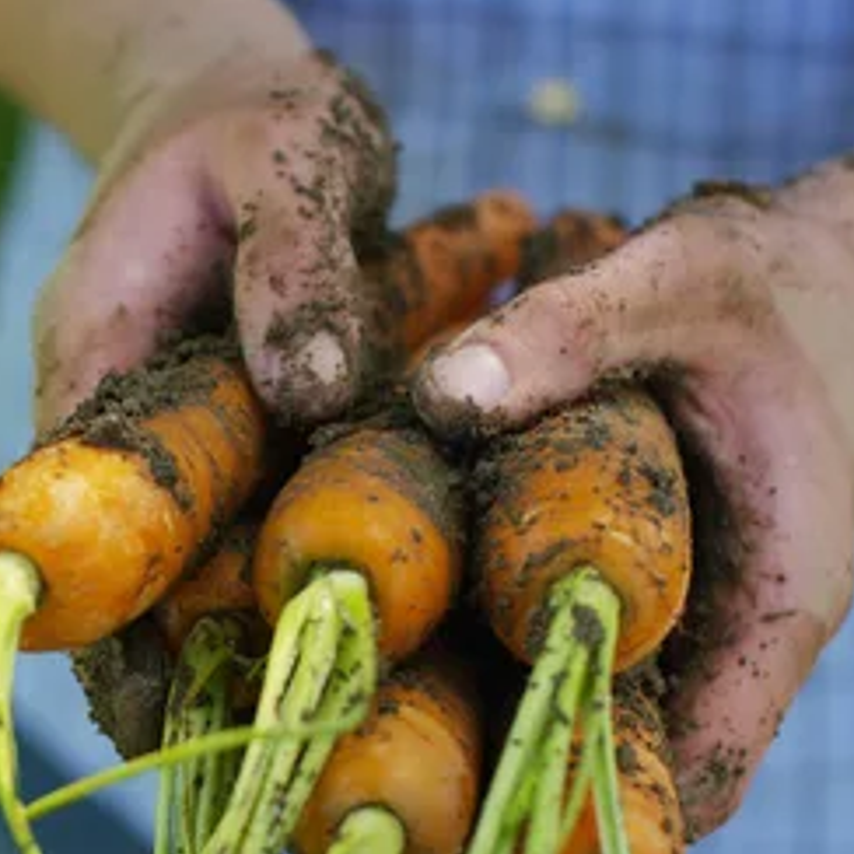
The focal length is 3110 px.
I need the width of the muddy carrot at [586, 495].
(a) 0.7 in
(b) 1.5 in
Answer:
b
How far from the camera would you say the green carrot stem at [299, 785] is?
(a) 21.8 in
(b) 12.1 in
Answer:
a
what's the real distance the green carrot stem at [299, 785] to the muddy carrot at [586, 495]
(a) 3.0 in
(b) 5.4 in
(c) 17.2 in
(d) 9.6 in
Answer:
a
